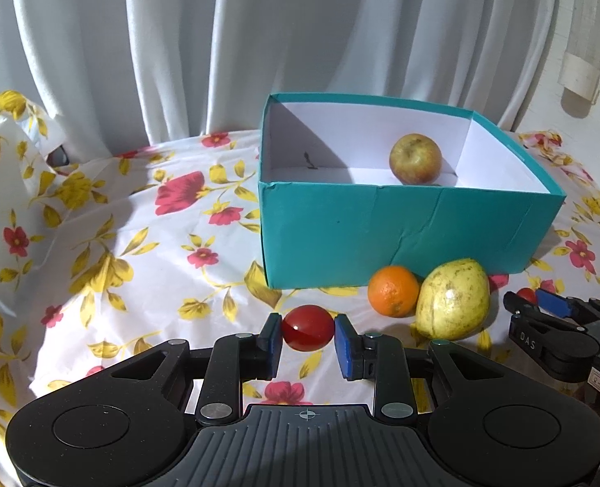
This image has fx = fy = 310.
- Estimate depth: the small red tomato seen at (308, 333). In inches, please.
- 5.1 inches
- The teal box seen at (388, 223) farther than the spot at (162, 411) by? In inches, please.
- 6.3 inches
- Camera distance of the flowered tablecloth seen at (141, 231)? In inches, please.
- 12.4 inches
- How much deeper does the spot at (150, 137) sit in the image than the apple seen at (415, 158)? In inches, please.
- 3.0 inches
